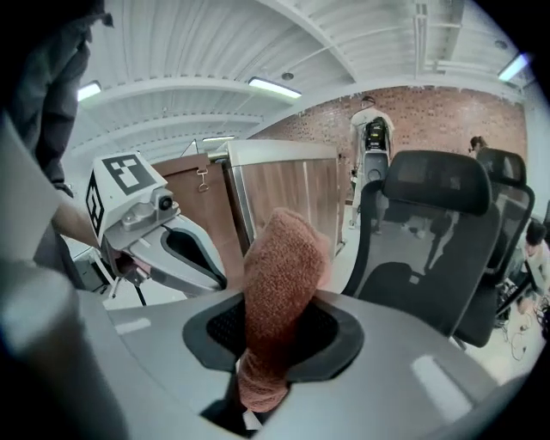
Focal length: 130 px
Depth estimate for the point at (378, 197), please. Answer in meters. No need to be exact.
0.40 m

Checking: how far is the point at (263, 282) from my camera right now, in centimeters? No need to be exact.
7 cm

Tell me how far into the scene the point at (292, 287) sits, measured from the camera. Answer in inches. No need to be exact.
3 in

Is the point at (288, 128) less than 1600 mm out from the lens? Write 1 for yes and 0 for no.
0

